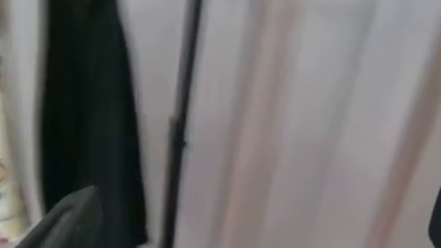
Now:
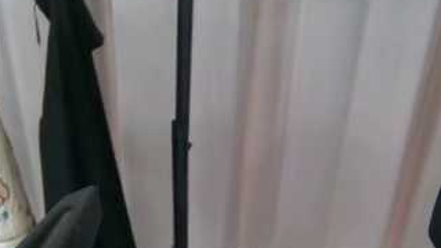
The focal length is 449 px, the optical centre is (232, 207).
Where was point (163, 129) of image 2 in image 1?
[161, 124]
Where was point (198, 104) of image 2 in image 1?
[196, 105]
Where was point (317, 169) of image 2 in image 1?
[308, 180]
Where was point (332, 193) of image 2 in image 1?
[321, 205]
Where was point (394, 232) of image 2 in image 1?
out of view
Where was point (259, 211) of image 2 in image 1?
[247, 216]
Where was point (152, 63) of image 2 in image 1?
[155, 59]
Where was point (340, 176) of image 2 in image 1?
[330, 189]
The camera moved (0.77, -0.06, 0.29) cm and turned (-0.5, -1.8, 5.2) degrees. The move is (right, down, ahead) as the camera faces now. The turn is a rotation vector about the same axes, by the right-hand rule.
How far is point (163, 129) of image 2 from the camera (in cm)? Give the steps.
In image 1: (161, 124)
Lens distortion: small
Corrected for the turn = (161, 124) rotated by (0.5, 1.8, -5.2) degrees = (168, 126)
Shift in x = 168 - 163 = 5 px, too small to triangulate
Depth by eye: about 107.8 cm
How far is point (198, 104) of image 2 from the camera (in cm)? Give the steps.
In image 1: (196, 105)
Lens distortion: small
Corrected for the turn = (196, 105) rotated by (0.5, 1.8, -5.2) degrees = (201, 104)
Shift in x = 201 - 198 = 3 px, too small to triangulate
Depth by eye: about 104.1 cm
